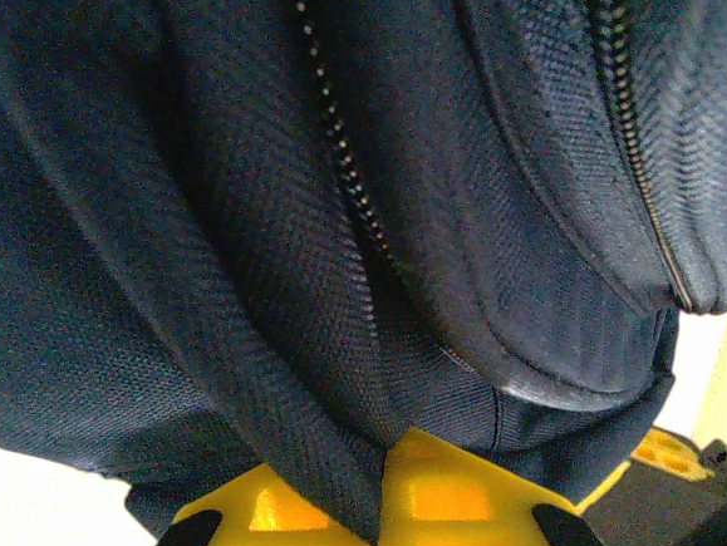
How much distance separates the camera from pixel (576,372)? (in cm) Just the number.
11.4

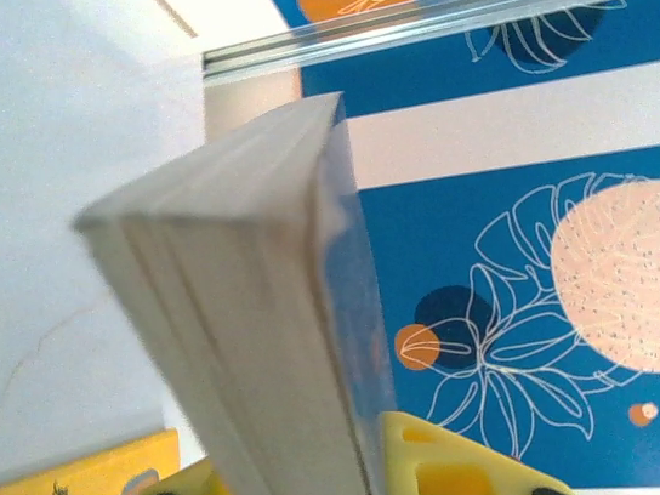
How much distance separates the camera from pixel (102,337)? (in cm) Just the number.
44.2

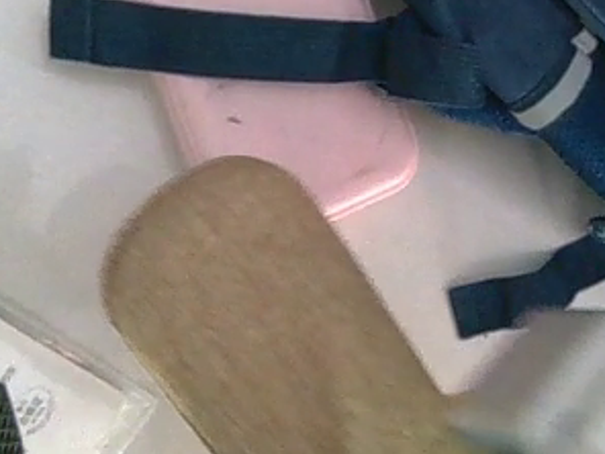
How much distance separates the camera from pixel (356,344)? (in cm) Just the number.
22.2

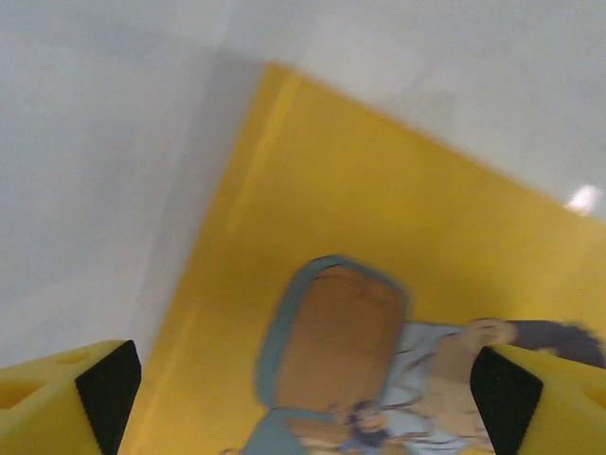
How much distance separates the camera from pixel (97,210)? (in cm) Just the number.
12.2

